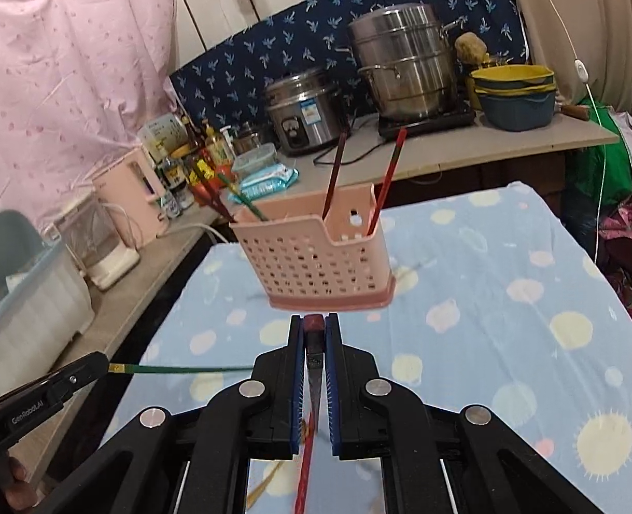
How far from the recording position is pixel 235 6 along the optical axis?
102.8 cm

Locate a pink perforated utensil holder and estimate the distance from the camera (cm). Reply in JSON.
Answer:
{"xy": [319, 256], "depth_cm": 38.6}

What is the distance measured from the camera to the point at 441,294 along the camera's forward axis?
38.3cm

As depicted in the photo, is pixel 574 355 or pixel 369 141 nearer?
pixel 574 355

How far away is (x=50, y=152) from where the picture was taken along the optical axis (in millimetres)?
662

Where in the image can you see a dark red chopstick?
(314, 365)

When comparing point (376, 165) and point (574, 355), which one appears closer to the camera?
point (574, 355)

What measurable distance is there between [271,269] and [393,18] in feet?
2.291

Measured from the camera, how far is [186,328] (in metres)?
0.499

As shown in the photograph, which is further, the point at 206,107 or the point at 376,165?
the point at 206,107

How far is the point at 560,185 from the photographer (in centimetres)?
68.9

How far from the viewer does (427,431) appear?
2.42 inches

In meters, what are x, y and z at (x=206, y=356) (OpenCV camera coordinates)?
(-0.157, 0.144, 0.430)

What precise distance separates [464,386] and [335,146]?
2.841ft

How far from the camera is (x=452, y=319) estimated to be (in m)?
0.344

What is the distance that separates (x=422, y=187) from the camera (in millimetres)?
751

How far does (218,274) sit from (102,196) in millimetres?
439

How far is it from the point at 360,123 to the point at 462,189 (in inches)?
21.58

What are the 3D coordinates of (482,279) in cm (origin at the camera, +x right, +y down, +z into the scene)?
(21.5, 3.1, 37.4)
